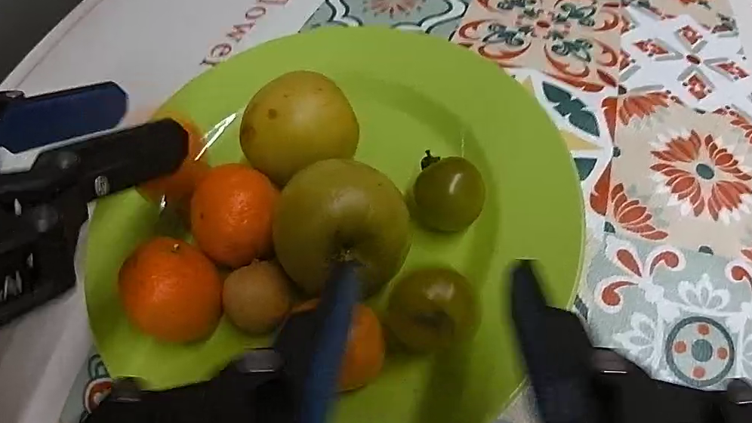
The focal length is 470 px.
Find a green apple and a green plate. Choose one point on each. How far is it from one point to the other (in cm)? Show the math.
Green apple: at (339, 208), depth ~ 14.4 cm
Green plate: at (418, 93), depth ~ 22.6 cm
Offset across the image ~ 5.1 cm
Depth offset = 22.6 - 14.4 = 8.2 cm
Straight-line distance = sqrt(offset across the image**2 + depth offset**2) = sqrt(5.1**2 + 8.2**2) = 9.7 cm
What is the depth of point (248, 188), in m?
0.161
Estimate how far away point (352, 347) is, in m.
0.132
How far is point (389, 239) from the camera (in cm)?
14.9
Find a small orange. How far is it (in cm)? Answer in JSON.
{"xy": [167, 280], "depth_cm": 13.7}
